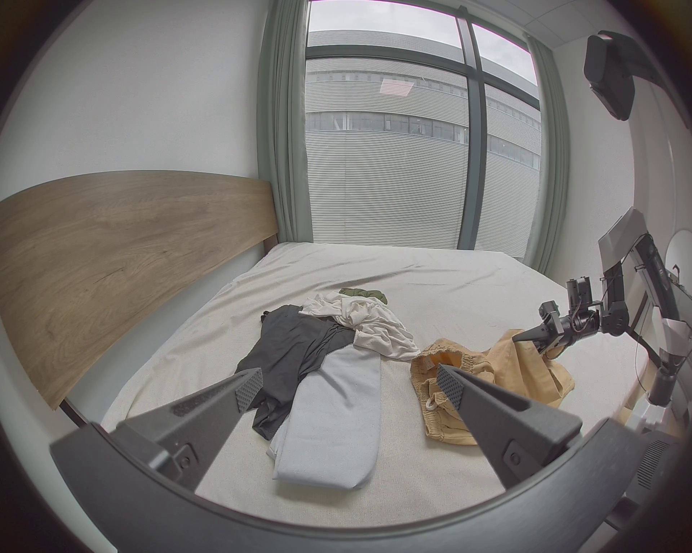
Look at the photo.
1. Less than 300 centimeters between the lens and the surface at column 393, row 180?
yes
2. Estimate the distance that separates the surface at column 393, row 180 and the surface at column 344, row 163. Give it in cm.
41.1
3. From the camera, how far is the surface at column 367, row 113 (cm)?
116.0
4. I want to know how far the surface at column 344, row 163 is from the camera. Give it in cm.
133.1
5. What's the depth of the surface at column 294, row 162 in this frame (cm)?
114.3
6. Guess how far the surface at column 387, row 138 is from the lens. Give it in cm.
124.0
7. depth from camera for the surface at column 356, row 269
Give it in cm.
93.3
